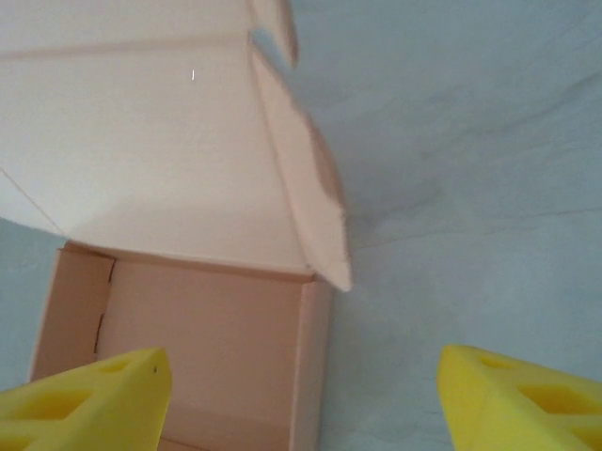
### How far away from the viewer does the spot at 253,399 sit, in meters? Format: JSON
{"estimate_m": 0.204}

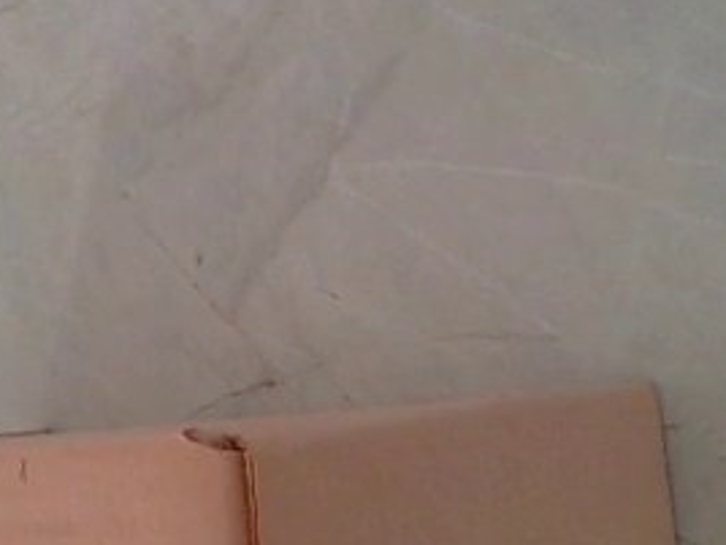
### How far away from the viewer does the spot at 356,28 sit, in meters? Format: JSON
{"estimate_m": 0.205}

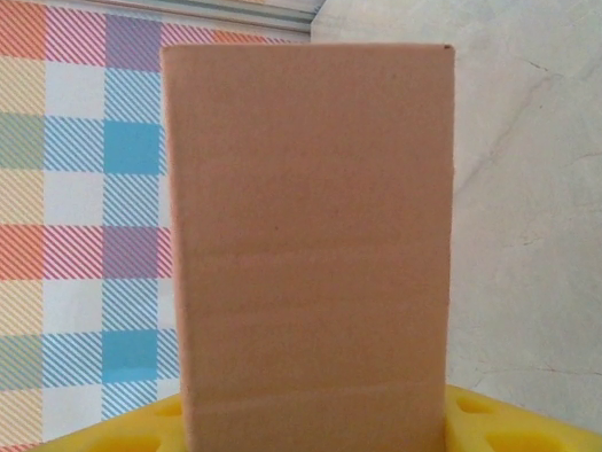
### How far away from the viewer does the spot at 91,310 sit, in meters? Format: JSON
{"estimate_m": 0.737}

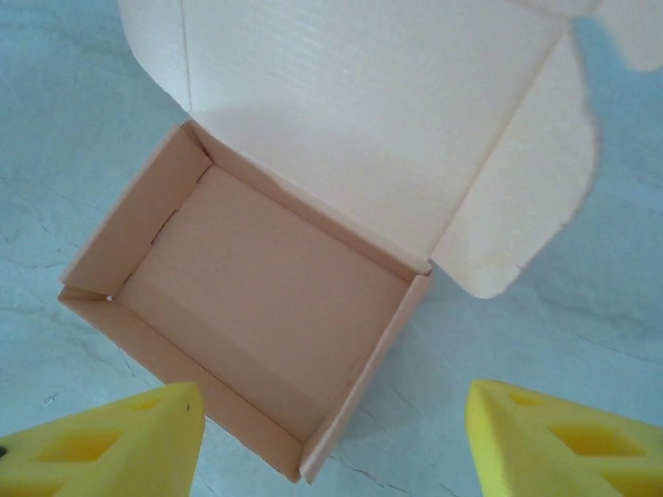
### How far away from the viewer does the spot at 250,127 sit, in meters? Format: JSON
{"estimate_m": 0.189}

